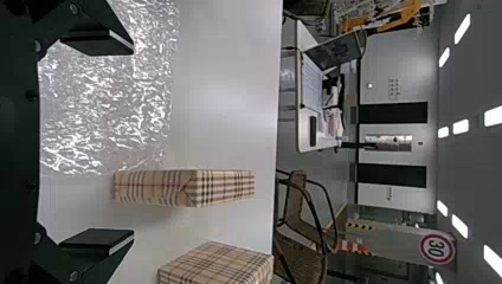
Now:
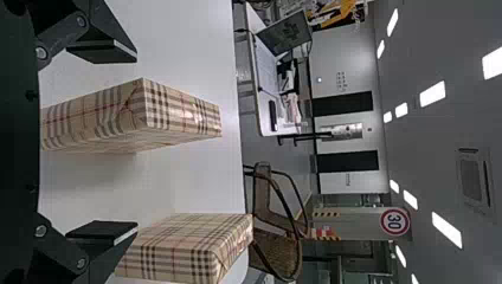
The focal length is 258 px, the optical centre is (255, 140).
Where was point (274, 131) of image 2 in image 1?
[312, 146]
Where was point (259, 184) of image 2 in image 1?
[293, 192]
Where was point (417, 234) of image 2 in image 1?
[463, 266]
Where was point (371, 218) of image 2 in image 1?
[410, 239]
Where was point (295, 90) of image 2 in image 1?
[339, 106]
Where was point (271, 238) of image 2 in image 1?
[298, 248]
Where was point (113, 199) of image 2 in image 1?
[163, 232]
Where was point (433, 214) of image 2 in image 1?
[486, 248]
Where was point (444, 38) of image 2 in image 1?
out of view
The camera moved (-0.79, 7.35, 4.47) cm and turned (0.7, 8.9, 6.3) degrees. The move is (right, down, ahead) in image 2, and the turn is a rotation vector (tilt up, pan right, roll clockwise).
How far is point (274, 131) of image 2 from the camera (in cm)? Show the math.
Same point in image 1: (312, 146)
Lens distortion: small
Corrected for the turn = (312, 146) rotated by (-0.7, -8.9, -6.3) degrees = (272, 145)
Shift in y = 145 - 131 = 14 px
Pixels from centre = 145 - 140 = 5 px
Depth = (focal length × move down - pixels from centre × move ahead) / shift = (258 × 7.35 - 5 × 4.47) / 14 = (1896.3 - 22.35) / 14 = 1873.95 / 14 = 133.9 cm
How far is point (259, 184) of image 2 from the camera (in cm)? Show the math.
Same point in image 1: (293, 192)
Lens distortion: small
Corrected for the turn = (293, 192) rotated by (-0.7, -8.9, -6.3) degrees = (258, 192)
Shift in y = 192 - 184 = 8 px, too small to triangulate
Depth by eye ≈ 184.5 cm
